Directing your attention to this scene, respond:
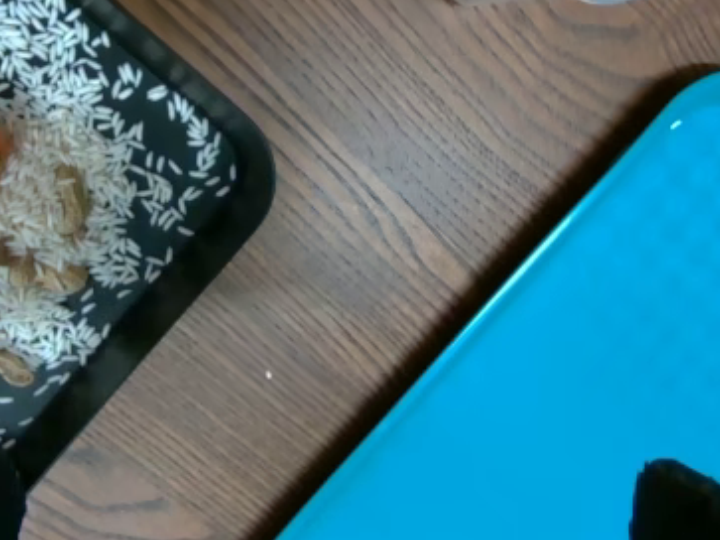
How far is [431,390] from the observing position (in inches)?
11.25

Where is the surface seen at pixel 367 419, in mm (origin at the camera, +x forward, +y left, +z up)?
(286, -3, -66)

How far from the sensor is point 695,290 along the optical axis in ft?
1.003

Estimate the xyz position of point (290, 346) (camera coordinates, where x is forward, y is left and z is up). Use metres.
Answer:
(0.269, 0.029, -0.032)

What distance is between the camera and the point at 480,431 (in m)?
0.298

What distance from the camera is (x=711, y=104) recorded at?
0.920 ft

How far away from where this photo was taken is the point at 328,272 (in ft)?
0.871

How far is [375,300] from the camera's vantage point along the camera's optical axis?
10.75 inches

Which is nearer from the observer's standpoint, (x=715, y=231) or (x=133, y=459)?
(x=133, y=459)

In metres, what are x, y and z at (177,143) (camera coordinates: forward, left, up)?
(0.236, 0.068, 0.047)

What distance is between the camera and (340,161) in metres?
0.255

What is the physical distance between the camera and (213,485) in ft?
0.909

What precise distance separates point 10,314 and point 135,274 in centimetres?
4.7

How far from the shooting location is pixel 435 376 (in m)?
0.279

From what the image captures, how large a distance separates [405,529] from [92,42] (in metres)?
0.244

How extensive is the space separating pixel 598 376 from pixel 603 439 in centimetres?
3.4

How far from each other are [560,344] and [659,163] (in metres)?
0.090

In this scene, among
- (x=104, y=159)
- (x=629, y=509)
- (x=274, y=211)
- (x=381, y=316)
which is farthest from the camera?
(x=629, y=509)

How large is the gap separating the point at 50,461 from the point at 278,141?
0.493 ft

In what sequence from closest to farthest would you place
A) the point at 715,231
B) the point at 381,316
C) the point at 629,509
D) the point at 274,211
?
the point at 274,211
the point at 381,316
the point at 715,231
the point at 629,509

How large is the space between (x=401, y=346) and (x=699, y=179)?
15.2 cm

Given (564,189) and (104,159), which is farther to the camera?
(564,189)

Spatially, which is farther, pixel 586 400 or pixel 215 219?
pixel 586 400
